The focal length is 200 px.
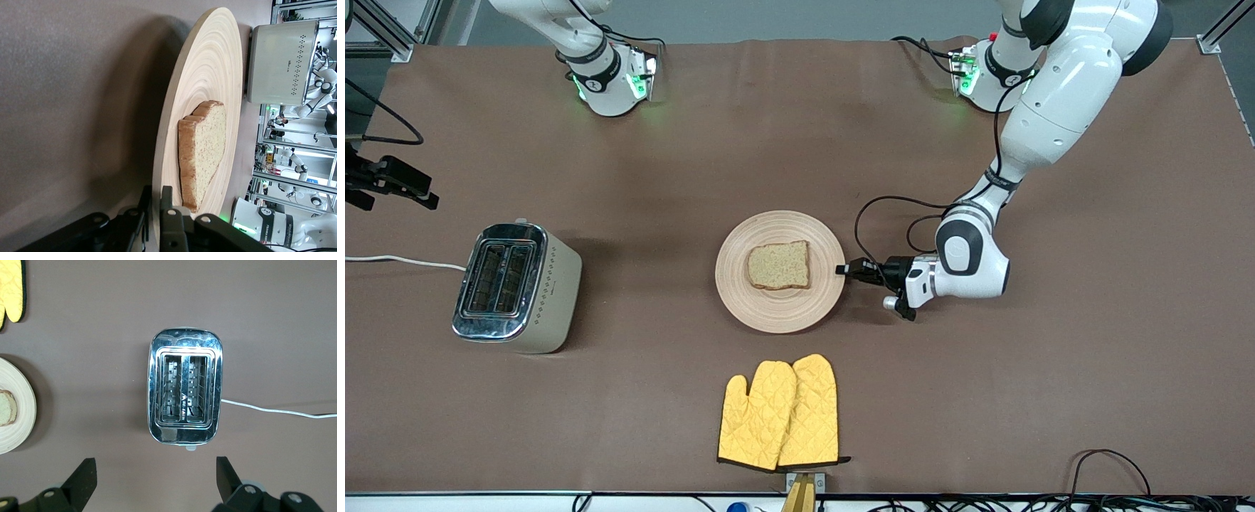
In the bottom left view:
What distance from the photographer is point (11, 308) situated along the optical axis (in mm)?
565

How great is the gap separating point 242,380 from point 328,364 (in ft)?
0.846

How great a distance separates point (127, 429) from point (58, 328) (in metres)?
0.358

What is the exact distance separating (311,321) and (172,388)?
17.84 inches

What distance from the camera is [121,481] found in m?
0.639

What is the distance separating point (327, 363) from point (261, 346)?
20.2 centimetres

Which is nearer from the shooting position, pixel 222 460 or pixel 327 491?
pixel 222 460

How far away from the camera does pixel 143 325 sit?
0.584 meters

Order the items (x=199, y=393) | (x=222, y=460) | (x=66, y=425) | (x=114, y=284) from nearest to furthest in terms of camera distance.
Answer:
(x=222, y=460) → (x=199, y=393) → (x=114, y=284) → (x=66, y=425)

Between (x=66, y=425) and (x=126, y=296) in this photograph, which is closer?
(x=126, y=296)

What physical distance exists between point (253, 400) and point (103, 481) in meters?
0.528

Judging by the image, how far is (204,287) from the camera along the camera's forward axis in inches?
22.47

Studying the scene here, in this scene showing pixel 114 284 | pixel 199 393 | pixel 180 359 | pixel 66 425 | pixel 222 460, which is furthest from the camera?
pixel 66 425

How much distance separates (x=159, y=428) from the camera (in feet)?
1.413

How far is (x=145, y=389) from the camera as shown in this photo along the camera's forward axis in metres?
0.605

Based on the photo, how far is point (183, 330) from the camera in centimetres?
41.0

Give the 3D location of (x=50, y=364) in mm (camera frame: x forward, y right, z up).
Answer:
(599, -354, 67)

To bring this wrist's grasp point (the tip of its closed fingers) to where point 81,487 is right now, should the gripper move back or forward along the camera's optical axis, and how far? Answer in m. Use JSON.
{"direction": "back", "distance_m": 0.038}

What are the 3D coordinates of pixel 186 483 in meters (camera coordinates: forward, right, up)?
(0.639, 0.053, -0.304)

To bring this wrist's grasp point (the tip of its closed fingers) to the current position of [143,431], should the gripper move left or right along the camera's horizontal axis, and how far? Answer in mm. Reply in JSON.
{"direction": "left", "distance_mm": 69}

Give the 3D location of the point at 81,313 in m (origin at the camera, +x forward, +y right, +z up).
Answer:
(0.581, -0.252, 0.210)

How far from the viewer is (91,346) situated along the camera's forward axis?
592 mm

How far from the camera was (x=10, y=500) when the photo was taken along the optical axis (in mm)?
99

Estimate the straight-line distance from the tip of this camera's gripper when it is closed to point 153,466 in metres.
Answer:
0.509

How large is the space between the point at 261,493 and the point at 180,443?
33.9 cm

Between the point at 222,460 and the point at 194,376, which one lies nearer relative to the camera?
the point at 222,460

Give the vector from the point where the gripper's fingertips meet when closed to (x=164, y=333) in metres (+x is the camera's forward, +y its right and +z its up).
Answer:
(0.247, -0.001, 0.167)
